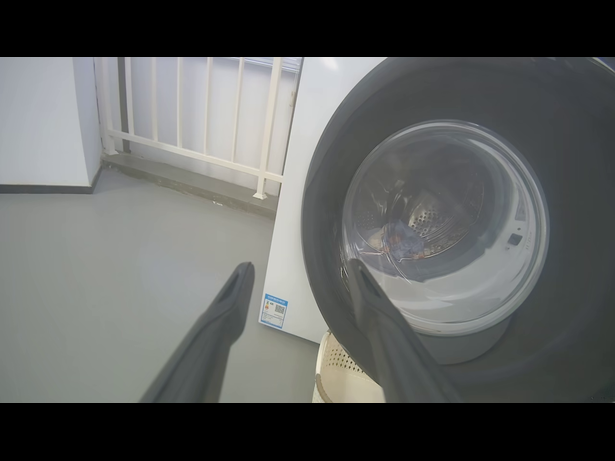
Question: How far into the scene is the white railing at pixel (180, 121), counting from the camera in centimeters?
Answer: 123.1 cm

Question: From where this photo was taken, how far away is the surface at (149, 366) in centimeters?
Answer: 52.1 cm

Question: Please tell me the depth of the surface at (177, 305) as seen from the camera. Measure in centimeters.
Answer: 69.0 cm

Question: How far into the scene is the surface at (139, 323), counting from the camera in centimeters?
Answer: 61.4 cm

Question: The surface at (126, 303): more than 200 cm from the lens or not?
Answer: no

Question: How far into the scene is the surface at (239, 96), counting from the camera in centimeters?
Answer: 109.5 cm

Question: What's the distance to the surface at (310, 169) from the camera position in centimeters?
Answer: 44.7 cm

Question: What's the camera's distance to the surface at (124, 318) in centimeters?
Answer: 61.6 cm

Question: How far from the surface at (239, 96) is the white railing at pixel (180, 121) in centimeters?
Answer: 39.0 cm

